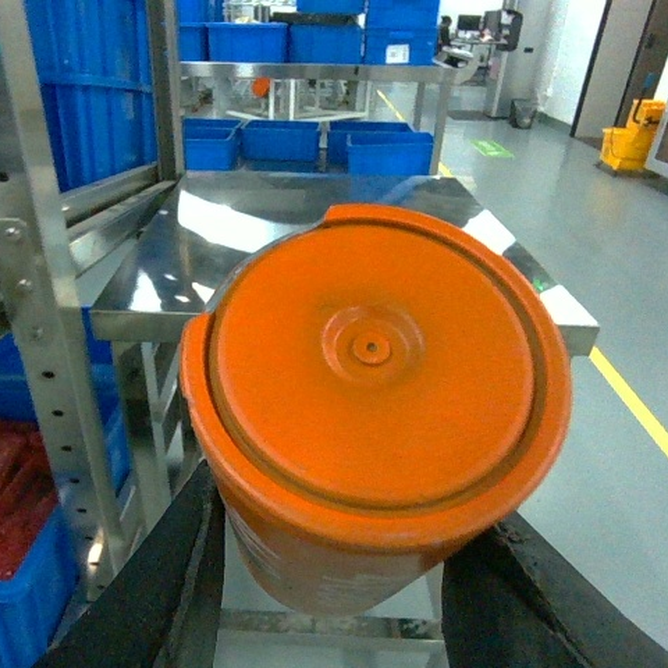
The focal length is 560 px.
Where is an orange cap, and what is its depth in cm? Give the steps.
Location: (377, 379)
Opposite edges: (255, 261), (506, 512)
Apparent size = sqrt((506 - 255)**2 + (512 - 261)**2) = 355 px
Physical size ~ 4.1 cm
Distance from the camera = focal length * physical size / apparent size = 560 * 4.1 / 355 = 6.5 cm
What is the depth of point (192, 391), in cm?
6.5
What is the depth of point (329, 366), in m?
0.07
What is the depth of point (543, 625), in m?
0.07
